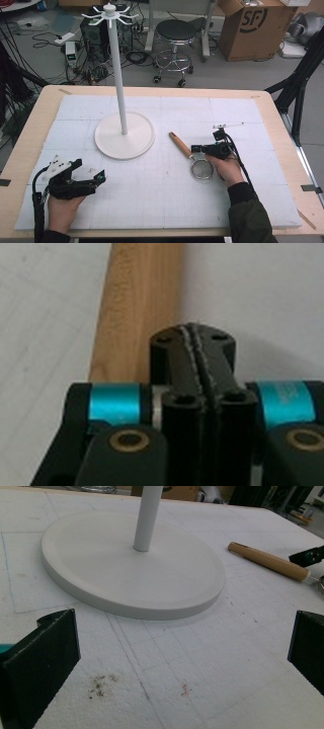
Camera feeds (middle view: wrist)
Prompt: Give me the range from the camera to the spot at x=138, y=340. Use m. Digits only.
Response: 0.100

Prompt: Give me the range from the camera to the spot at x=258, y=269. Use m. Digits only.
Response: 0.123

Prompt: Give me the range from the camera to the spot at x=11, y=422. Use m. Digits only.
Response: 0.152

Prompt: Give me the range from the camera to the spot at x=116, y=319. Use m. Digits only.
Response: 0.104

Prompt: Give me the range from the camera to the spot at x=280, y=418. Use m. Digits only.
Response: 0.078

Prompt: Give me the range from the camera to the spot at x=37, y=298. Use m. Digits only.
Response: 0.170

